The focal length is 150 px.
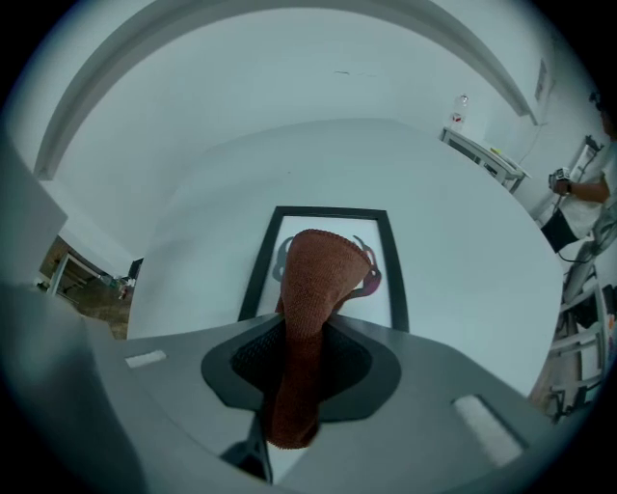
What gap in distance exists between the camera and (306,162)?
1.048 ft

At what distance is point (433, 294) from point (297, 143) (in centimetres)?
49.8

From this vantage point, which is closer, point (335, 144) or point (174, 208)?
point (174, 208)

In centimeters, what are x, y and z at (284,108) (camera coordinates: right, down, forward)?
(-10.5, -62.3, 52.6)

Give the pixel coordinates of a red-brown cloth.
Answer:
[314,280]

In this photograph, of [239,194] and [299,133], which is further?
[299,133]

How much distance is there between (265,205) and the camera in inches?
9.40

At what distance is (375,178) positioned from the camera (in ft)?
0.87

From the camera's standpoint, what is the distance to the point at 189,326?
0.14 m

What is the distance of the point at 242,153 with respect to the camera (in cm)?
40.9

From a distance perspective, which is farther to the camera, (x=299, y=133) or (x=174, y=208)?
(x=299, y=133)

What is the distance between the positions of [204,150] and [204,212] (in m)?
0.58

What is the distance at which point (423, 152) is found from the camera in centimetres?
34.6

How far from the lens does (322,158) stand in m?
0.33

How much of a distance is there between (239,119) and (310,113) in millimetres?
337

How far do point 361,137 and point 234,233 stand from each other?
49.4 centimetres

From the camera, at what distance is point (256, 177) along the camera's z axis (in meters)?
0.30

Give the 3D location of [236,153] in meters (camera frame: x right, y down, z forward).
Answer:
(-0.240, -0.304, 0.419)
